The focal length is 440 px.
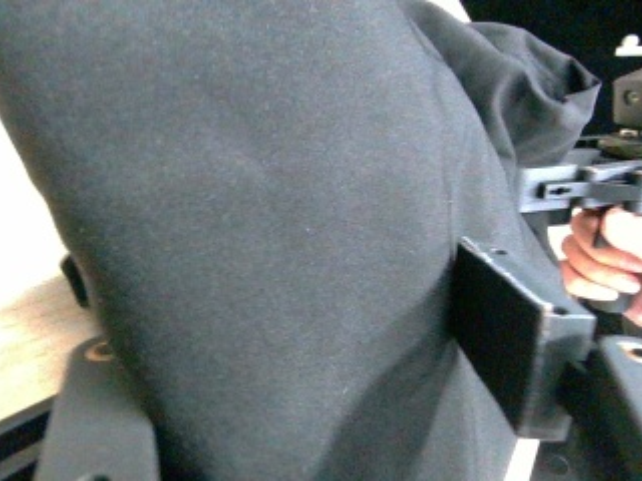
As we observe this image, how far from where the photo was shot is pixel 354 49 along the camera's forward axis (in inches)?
2.94

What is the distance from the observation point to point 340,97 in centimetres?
7.2

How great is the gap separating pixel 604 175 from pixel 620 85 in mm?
90

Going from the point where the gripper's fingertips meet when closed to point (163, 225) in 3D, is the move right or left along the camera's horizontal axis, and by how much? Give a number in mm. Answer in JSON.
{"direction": "left", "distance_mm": 26}

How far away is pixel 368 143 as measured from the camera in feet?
0.25

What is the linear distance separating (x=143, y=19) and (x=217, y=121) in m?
0.01

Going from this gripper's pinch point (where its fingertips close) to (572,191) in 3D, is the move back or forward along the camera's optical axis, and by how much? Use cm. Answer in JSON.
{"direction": "forward", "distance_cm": 11.4}

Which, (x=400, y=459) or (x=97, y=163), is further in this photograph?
(x=400, y=459)

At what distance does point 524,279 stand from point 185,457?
63 millimetres

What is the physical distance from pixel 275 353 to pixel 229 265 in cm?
1.6

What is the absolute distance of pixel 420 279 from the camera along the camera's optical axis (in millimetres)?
85

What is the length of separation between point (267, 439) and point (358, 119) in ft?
0.18

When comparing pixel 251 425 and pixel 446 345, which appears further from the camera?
pixel 446 345

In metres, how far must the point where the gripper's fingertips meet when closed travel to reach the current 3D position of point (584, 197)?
0.18

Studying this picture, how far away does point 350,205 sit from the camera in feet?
0.24

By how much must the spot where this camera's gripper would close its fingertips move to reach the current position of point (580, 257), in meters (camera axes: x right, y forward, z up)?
(0.157, 0.163, -0.003)

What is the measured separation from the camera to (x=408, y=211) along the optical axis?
0.08 metres

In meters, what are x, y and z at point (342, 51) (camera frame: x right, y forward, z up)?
(0.003, 0.073, 0.032)

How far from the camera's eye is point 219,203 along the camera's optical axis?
0.197 ft

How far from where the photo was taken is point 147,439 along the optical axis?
56 millimetres

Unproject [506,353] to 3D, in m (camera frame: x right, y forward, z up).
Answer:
(0.033, 0.078, -0.020)

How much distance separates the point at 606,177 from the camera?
224mm

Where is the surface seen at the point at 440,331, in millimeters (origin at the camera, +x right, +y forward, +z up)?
(24, 90, -19)

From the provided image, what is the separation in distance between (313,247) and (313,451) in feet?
0.11
